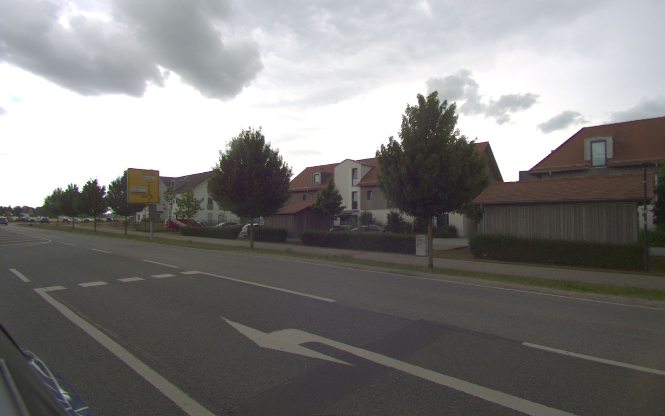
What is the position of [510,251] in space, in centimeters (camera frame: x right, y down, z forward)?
(889, 213, 1681)

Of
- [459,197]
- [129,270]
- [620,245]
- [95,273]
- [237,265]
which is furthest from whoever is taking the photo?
[620,245]

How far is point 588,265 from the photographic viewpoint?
49.1 ft

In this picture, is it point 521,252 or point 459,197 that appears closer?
point 459,197

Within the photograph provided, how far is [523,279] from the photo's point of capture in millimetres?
12315

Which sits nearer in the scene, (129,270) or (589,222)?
(129,270)

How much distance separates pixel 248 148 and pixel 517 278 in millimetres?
15236

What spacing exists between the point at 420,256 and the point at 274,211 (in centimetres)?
902

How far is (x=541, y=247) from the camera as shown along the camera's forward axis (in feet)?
52.3

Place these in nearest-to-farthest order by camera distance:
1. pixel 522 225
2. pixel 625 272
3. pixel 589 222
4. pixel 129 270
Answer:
pixel 129 270 < pixel 625 272 < pixel 589 222 < pixel 522 225

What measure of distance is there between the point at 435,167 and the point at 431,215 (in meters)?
1.84

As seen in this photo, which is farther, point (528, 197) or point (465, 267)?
point (528, 197)

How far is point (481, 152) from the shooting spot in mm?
13522

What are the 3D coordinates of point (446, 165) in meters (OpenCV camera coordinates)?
(4.14, -1.38, 11.97)

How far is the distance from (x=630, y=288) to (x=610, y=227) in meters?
5.78

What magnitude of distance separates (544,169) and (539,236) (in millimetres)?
15424

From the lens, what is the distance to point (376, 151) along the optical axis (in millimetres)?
13729

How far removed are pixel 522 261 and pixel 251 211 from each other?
15123 millimetres

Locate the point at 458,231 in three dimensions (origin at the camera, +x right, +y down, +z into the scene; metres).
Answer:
(13.11, 2.38, 34.48)

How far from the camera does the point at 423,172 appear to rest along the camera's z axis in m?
11.9

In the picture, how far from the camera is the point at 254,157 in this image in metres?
20.7

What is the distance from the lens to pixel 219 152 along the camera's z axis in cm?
2029

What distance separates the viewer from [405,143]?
43.2 ft
